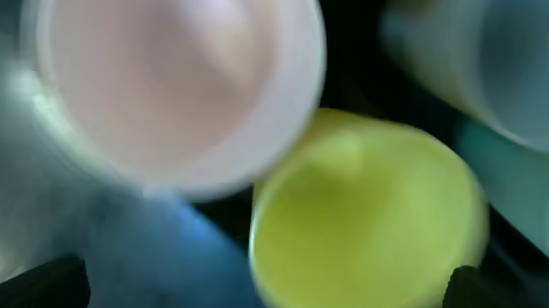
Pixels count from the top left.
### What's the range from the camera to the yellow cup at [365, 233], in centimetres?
The depth is 13.9 centimetres.

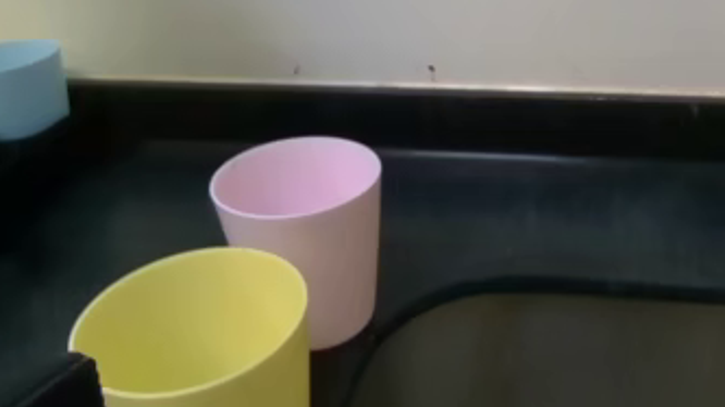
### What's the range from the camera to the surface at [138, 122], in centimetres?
The depth is 56.6 centimetres.

